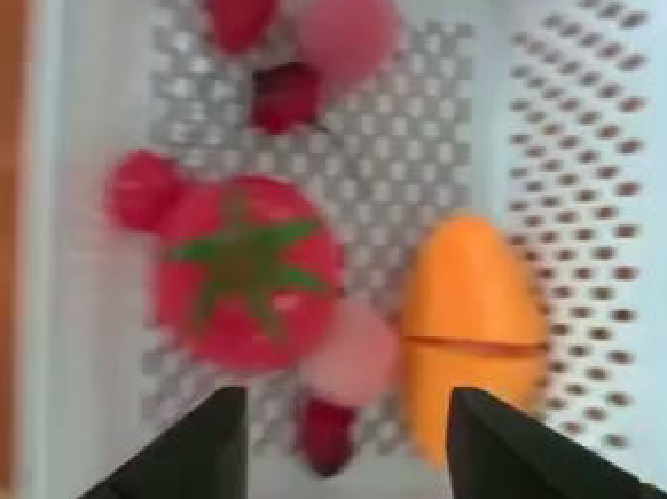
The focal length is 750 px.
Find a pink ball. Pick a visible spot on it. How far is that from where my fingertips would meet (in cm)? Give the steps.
Where the fingertips would meet: pixel (362, 426), depth ≈ 11.0 cm
Pink ball: pixel (347, 371), depth ≈ 22.0 cm
Forward = object depth − fingertip depth = 22.0 − 11.0 = 11.0 cm
Right of the fingertips ≈ 0.6 cm
Down from the fingertips ≈ 0.3 cm
Total distance = √(forward² + right² + down²) = √(11.0² + 0.6² + 0.3²) = 11.0 cm
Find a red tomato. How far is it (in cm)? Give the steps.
Position in the image: (250, 264)
Opposite edges: (233, 368), (264, 176)
Span in pixels = √((264 − 233)² + (368 − 176)²) = 194 px
True span ≈ 5.3 cm
Depth = focal length × true span ÷ span in pixels = 750 × 5.3 ÷ 194 = 20.5 cm
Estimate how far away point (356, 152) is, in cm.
24.6
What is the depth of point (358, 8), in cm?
22.4
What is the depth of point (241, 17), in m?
0.227
